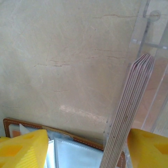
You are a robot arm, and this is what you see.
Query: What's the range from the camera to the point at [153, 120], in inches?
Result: 4.9
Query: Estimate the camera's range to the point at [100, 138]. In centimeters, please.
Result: 14.8
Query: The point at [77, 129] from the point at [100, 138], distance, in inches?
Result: 1.1
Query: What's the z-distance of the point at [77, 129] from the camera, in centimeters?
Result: 15.4
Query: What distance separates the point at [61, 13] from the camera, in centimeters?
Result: 11.7
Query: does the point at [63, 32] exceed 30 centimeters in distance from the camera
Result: No
